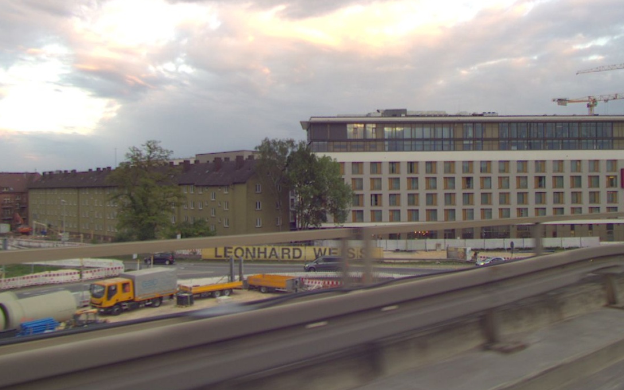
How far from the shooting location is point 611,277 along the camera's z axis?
6.46 metres

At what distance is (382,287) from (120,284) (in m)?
25.9

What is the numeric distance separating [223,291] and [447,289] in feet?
69.4

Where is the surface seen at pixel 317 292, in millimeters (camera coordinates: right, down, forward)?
(463, 8566, 52074)

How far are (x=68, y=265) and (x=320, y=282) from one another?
33.0 meters

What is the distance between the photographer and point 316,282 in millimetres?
54166

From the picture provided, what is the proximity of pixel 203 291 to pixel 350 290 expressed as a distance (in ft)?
48.7

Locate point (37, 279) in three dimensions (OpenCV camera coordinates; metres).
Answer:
(-26.85, 7.97, 54.99)

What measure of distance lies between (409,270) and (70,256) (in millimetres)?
44992

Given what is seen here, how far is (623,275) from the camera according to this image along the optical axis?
22.4 feet

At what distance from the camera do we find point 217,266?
69.9 m

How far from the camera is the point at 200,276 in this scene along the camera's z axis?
207ft

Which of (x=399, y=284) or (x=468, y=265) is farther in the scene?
(x=468, y=265)

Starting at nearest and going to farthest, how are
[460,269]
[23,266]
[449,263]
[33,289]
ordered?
[33,289], [23,266], [460,269], [449,263]

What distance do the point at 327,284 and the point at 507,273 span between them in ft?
70.7

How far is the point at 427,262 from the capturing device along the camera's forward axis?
76.1 m

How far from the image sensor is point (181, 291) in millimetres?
49909

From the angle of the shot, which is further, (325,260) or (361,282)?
(325,260)

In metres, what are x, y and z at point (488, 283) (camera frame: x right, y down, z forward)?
(17.88, 8.63, 58.71)

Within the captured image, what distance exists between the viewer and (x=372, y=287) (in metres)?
55.3

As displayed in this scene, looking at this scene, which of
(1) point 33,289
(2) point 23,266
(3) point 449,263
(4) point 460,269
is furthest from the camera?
(3) point 449,263

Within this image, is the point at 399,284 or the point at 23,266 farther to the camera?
the point at 23,266

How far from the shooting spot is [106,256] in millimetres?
77238
